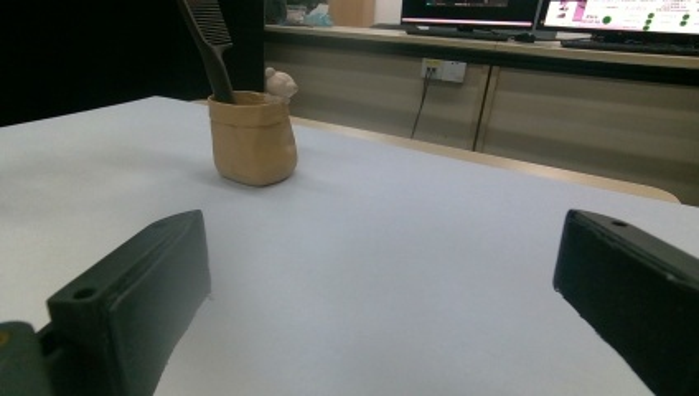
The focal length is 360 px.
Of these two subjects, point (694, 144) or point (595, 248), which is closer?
point (595, 248)

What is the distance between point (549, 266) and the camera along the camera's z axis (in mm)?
257

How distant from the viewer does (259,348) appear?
0.187 meters

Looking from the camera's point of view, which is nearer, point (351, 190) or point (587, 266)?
point (587, 266)

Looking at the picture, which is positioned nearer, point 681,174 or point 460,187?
point 460,187

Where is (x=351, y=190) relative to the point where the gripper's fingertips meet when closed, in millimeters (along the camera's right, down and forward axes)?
(-6, -13, 241)

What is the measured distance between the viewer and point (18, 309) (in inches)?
8.04

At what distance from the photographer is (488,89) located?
1.401m

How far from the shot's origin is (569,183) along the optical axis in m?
0.386

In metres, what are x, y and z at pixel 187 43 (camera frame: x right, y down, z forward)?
(-0.542, -0.514, 1.192)

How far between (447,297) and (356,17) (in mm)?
2188

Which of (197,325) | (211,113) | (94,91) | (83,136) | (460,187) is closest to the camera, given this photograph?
(197,325)

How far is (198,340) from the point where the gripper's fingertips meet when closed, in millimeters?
138

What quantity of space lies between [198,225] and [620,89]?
153.3cm

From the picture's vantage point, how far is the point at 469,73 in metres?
1.395

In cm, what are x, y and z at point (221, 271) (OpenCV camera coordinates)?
(-8.5, 5.0, 24.0)

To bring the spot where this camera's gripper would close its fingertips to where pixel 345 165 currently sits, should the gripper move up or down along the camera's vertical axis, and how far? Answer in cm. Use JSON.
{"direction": "up", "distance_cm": 4.2}

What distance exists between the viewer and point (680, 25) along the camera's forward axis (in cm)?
130.0

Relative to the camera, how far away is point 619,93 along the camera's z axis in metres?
1.221

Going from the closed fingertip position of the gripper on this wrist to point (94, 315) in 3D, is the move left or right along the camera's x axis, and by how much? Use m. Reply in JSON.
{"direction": "left", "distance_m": 0.046}

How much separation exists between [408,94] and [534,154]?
56.7cm

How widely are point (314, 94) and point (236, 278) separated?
5.117 feet

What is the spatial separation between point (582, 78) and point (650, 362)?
4.862 ft

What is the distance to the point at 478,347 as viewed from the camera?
0.634ft

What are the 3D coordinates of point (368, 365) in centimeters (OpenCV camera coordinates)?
(1.0, 8.5, 18.1)

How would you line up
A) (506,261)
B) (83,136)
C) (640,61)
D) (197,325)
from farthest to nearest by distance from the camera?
(640,61), (83,136), (506,261), (197,325)

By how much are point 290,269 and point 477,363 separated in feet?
0.418
